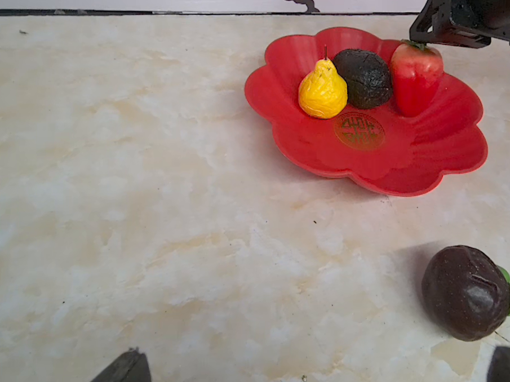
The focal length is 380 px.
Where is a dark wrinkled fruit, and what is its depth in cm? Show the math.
Pixel: (467, 296)
Edge pixels: (436, 321), (494, 263)
Span in pixels = √((494 - 436)² + (321 - 263)²) = 82 px
Physical span ≈ 5.7 cm
Distance from the camera = focal length × physical span / span in pixels = 380 × 5.7 / 82 = 26.4 cm
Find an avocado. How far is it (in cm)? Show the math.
Pixel: (362, 68)
Edge pixels: (354, 49), (376, 106)
Span in pixels = √((376 - 354)² + (106 - 49)²) = 61 px
Physical span ≈ 6.9 cm
Distance from the camera = focal length × physical span / span in pixels = 380 × 6.9 / 61 = 43.0 cm
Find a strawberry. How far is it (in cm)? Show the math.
Pixel: (415, 61)
Edge pixels: (390, 70), (437, 88)
Span in pixels = √((437 - 390)² + (88 - 70)²) = 50 px
Physical span ≈ 5.6 cm
Distance from the camera = focal length × physical span / span in pixels = 380 × 5.6 / 50 = 42.6 cm
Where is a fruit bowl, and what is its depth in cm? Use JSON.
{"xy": [395, 152], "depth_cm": 41.4}
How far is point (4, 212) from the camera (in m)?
0.301
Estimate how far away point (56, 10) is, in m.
0.527
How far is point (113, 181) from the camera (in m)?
0.336
